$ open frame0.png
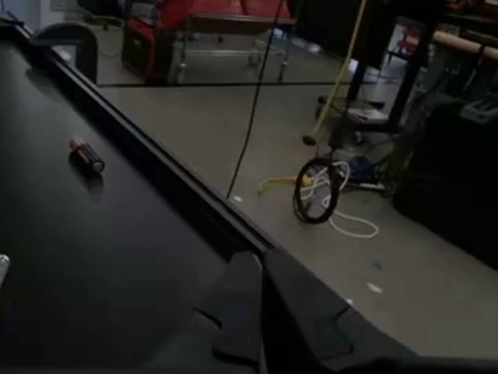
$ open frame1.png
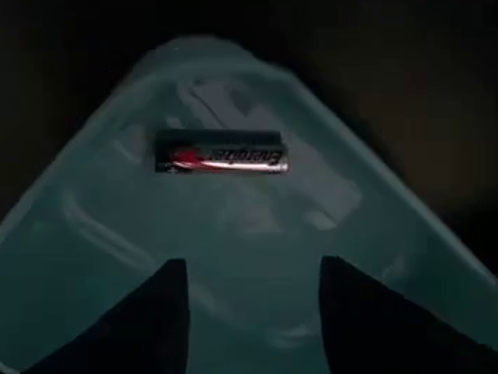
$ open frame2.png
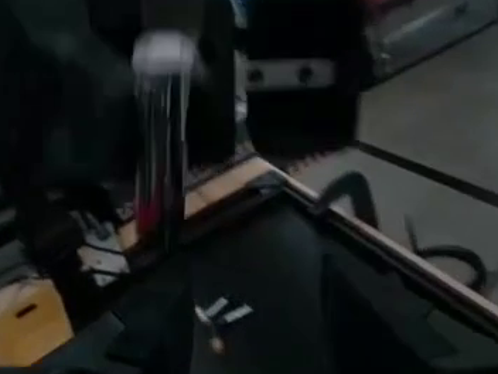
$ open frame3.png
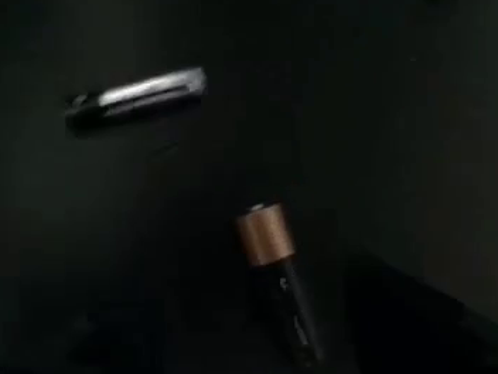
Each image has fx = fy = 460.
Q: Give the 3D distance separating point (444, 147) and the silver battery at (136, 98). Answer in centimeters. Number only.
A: 10
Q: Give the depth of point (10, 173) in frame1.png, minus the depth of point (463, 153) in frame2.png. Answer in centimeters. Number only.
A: -214
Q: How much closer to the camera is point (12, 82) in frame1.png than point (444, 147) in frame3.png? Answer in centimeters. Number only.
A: 3
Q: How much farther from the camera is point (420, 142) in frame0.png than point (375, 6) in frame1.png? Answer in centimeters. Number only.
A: 220
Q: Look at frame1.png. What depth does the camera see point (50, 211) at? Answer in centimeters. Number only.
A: 14
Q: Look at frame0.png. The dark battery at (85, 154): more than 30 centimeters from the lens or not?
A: Yep.
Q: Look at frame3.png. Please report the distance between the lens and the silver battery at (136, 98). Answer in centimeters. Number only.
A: 14
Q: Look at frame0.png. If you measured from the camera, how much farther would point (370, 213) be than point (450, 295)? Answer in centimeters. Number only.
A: 47
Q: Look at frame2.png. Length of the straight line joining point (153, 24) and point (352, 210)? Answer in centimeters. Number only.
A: 60
